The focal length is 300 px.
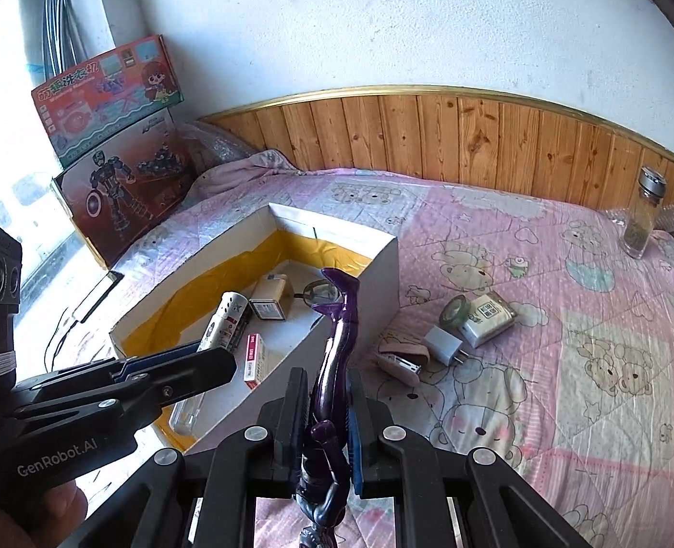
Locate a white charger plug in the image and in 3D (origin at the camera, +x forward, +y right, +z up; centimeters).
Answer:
(444, 344), at (32.2, 12.6, -8.0)

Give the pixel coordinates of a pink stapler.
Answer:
(403, 359)

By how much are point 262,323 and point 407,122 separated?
1.771ft

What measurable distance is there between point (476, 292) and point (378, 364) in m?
0.184

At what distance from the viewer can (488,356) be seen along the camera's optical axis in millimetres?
315

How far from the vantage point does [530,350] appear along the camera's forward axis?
0.308 meters

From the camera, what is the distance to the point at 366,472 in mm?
65

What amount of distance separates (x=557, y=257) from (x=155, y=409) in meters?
0.569

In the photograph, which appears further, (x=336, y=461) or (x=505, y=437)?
(x=505, y=437)

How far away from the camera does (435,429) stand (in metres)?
0.265

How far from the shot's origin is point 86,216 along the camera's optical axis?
22.82 inches

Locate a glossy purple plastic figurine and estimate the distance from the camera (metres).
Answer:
[333, 388], 0.095 metres

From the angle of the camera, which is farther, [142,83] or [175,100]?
[175,100]

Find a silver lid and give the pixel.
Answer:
(652,183)

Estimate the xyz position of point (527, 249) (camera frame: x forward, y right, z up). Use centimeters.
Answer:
(44.1, 33.5, 5.0)

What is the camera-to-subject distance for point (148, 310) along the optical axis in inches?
13.03

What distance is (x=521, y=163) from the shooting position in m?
0.539

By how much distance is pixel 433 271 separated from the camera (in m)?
0.440

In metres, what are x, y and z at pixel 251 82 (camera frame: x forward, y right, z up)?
(0.685, -0.232, 0.547)

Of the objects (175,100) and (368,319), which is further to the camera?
(175,100)

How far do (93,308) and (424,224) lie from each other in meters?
0.781

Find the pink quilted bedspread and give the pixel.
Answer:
[540, 359]

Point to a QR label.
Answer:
(488, 308)
